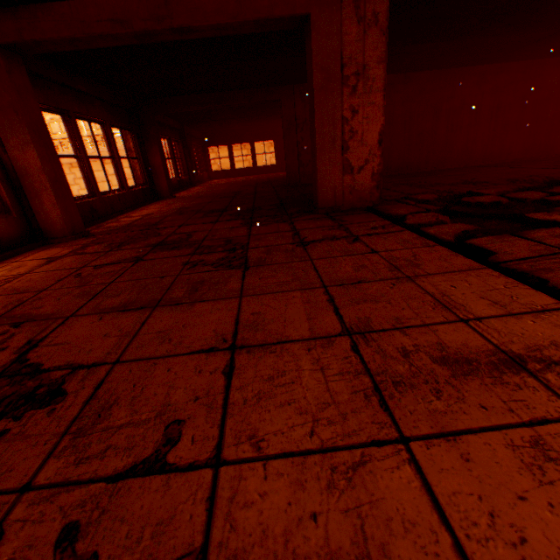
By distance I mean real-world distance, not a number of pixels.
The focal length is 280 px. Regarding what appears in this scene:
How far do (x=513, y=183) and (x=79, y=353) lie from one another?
21.9 ft

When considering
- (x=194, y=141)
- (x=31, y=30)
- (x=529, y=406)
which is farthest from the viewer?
(x=194, y=141)

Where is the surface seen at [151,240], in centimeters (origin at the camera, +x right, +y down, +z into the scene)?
(-168, -52, 366)

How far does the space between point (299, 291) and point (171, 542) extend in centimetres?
134

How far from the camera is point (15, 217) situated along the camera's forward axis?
149 inches

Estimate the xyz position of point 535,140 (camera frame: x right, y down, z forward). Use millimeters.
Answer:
(7999, -4377, 8781)

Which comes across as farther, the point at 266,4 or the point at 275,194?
the point at 275,194

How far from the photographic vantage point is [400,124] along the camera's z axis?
329 inches

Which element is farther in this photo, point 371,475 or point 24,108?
point 24,108

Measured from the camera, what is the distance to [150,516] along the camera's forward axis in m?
0.71

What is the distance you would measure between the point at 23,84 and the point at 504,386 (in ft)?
18.4

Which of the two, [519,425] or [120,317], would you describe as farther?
[120,317]

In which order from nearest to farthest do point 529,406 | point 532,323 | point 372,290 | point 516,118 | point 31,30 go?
point 529,406
point 532,323
point 372,290
point 31,30
point 516,118

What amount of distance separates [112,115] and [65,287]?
6.27m

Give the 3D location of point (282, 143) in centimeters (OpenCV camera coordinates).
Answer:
(13, -841, 1719)

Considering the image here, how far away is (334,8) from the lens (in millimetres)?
3312

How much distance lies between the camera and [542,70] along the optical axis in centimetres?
805

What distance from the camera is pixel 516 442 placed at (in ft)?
2.61

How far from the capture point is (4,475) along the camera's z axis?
0.86 meters

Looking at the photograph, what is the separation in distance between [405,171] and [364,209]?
5.86 metres

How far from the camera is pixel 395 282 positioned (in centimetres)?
182

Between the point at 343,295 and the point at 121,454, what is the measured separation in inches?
51.4

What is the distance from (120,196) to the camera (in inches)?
260
